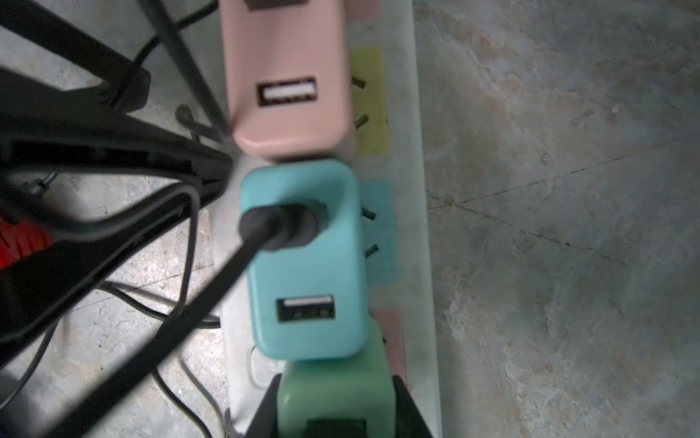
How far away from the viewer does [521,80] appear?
139 mm

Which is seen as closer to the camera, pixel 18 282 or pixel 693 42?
pixel 18 282

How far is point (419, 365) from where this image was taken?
11.7cm

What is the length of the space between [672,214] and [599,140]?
43 millimetres

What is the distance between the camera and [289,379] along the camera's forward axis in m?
0.070

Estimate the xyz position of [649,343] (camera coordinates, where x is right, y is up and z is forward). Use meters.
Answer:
(0.130, -0.051, 0.148)

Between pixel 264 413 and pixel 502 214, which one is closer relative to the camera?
pixel 264 413

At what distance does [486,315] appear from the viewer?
0.480 ft

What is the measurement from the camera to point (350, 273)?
68mm

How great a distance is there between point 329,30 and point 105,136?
50mm

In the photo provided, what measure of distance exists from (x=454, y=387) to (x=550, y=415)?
44 millimetres

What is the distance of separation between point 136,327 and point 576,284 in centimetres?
19.8

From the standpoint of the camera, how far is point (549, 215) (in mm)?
143

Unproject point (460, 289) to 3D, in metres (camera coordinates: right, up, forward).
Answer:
(0.048, -0.029, 0.145)

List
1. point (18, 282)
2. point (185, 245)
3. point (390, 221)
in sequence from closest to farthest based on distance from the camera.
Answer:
point (18, 282), point (390, 221), point (185, 245)

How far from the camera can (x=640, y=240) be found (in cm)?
14.5

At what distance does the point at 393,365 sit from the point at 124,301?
0.393 ft

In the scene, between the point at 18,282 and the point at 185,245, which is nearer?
the point at 18,282

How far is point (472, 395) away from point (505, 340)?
2.8 cm

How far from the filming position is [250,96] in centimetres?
6.4

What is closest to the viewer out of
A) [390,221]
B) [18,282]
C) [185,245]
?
[18,282]

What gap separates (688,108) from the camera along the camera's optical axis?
0.141m

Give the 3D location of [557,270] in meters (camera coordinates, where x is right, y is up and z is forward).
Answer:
(0.090, -0.021, 0.145)
